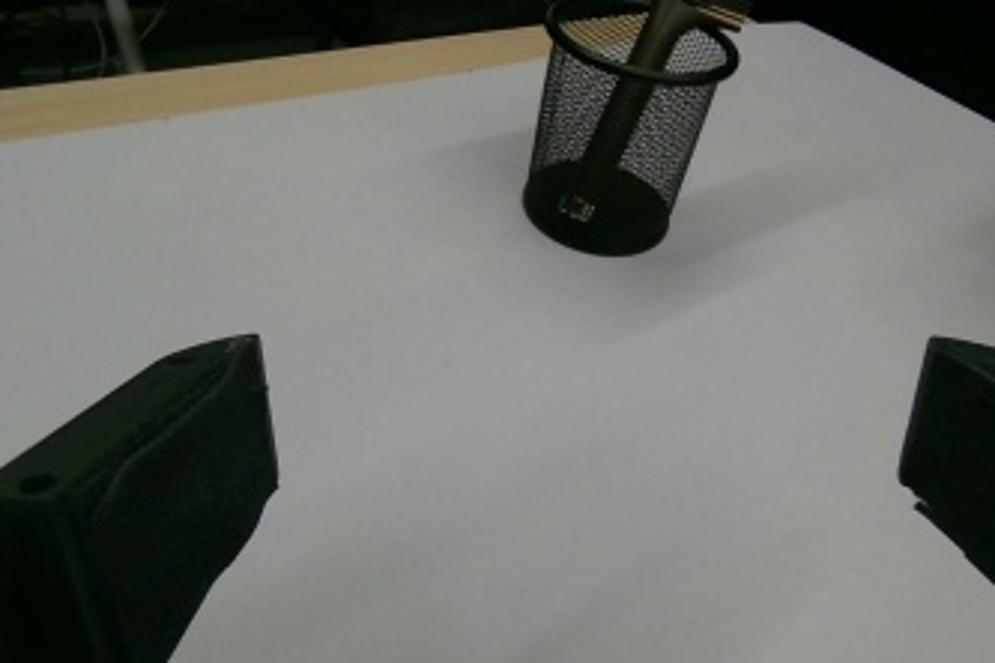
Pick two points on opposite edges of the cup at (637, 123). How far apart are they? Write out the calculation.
True size ≈ 7.6 cm
Endpoints: (539, 111), (699, 131)
Size in pixels = √((699 − 539)² + (131 − 111)²) = 161 px
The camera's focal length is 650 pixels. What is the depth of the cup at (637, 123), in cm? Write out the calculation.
Distance = focal length × true size ÷ size in pixels = 650 × 7.6 ÷ 161 = 30.7 cm
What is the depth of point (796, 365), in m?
0.308
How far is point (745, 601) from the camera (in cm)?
22.3
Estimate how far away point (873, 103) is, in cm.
54.2
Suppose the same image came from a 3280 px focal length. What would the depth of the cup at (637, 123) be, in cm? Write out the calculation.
Distance = focal length × true size ÷ size in pixels = 3280 × 7.6 ÷ 161 = 154.8 cm
